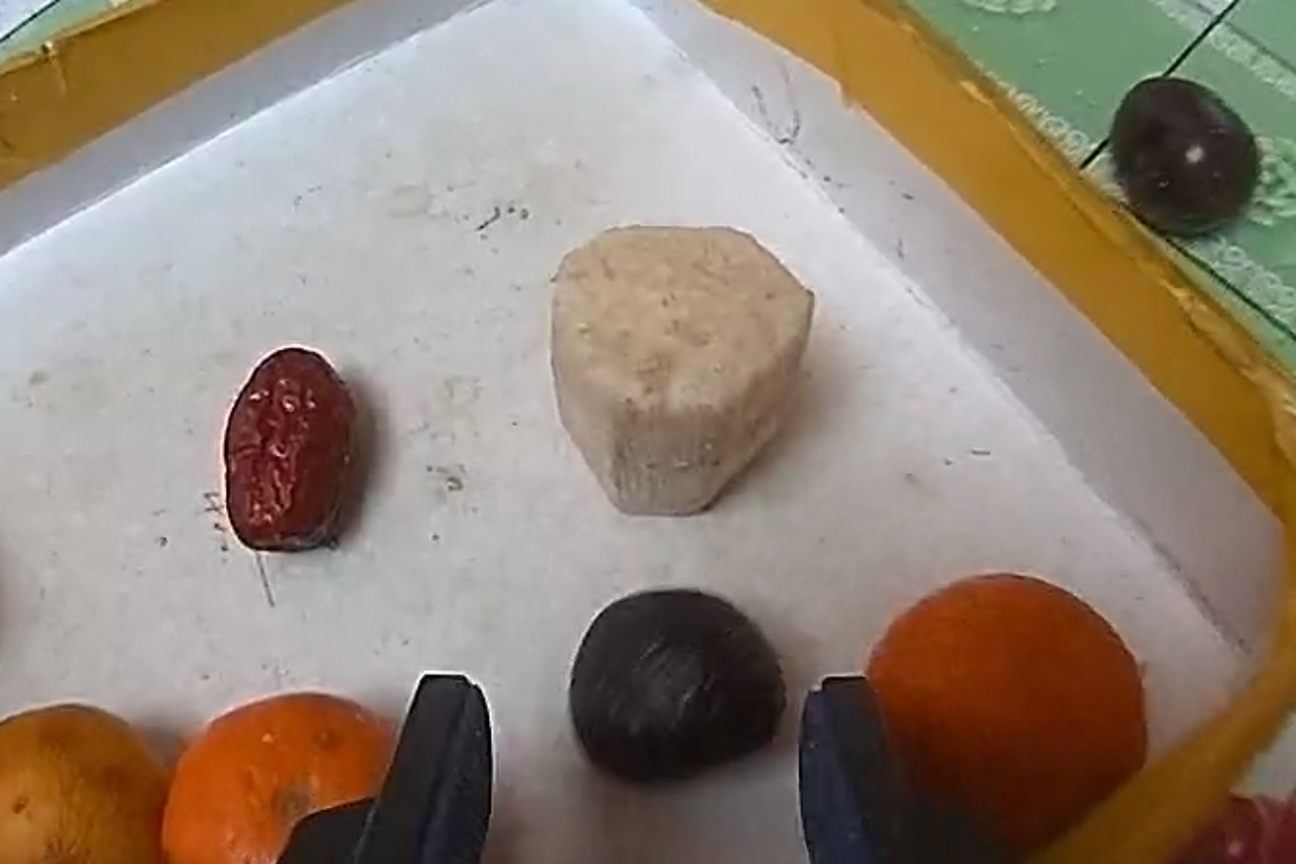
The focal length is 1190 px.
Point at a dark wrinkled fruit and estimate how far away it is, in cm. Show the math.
Pixel: (677, 679)
Opposite edges: (572, 715), (770, 649)
Apparent size = √((770 − 572)² + (715 − 649)²) = 209 px
Actual size ≈ 2.6 cm
Distance = focal length × actual size / apparent size = 1190 × 2.6 / 209 = 14.8 cm
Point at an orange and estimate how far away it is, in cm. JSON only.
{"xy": [279, 756], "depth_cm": 12.6}
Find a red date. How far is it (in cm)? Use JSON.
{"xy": [291, 443], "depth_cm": 16.1}
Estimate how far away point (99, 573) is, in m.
0.168
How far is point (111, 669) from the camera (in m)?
0.160
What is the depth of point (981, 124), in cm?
15.3
